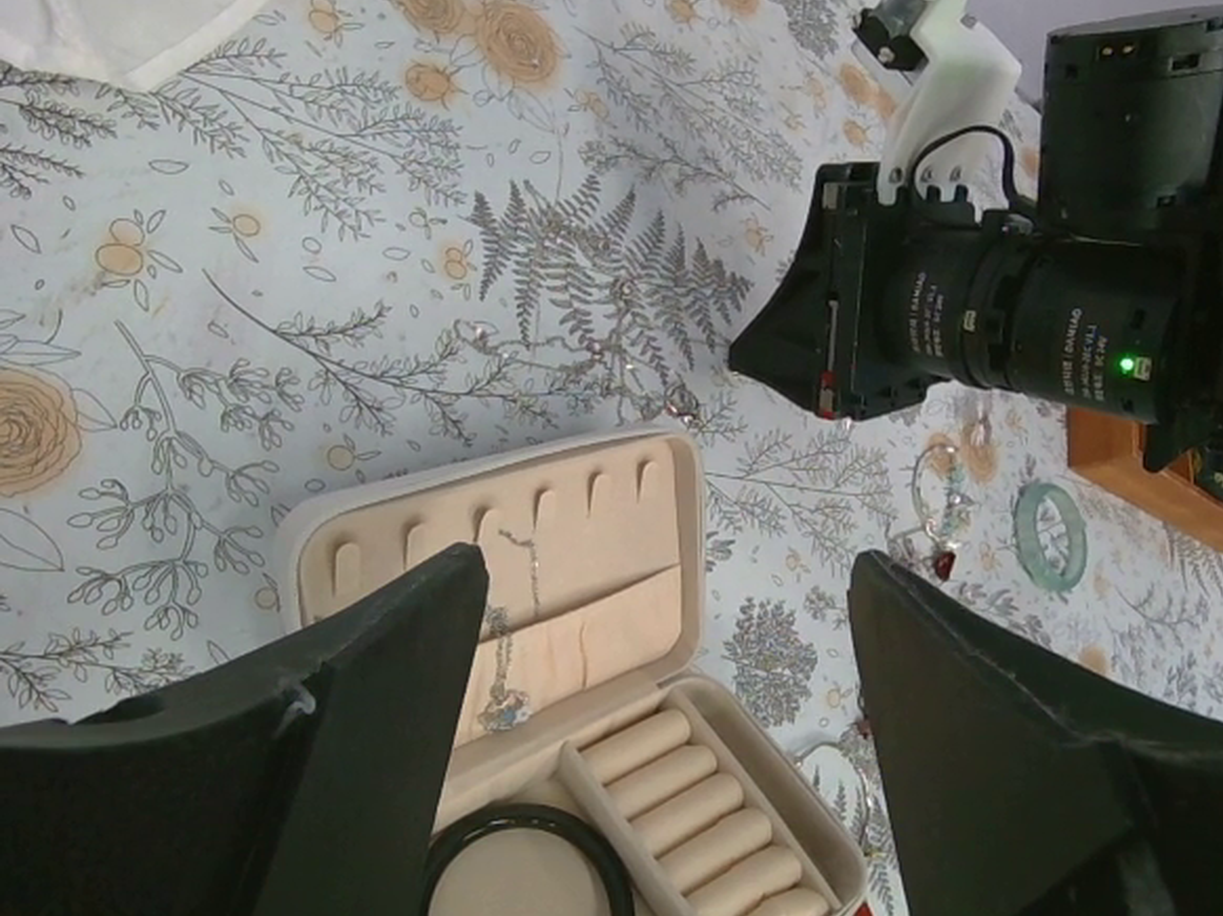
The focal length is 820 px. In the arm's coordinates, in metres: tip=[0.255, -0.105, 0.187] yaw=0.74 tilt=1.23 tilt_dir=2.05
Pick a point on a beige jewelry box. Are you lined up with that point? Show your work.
Beige jewelry box: at (585, 526)
Going straight down, the gripper lands at: (365, 627)
Error right in the picture ≈ 0.066 m
Error up in the picture ≈ 0.038 m
Picture right, in the arm's axes = (cos(yaw), sin(yaw)) = (cos(0.74), sin(0.74)) = (0.738, 0.674)
Picture up, in the arm's axes = (-sin(yaw), cos(yaw)) = (-0.674, 0.738)
Move = error right × picture right + error up × picture up = 0.066 × (0.738, 0.674) + 0.038 × (-0.674, 0.738) = (0.023, 0.073) m
New position = tip + move = (0.255, -0.105) + (0.023, 0.073) = (0.278, -0.032) m
Distance to move = √(0.023² + 0.073²) = 0.077 m
Lined up (within 0.02 m)? 0.077 ≥ 0.02, so no
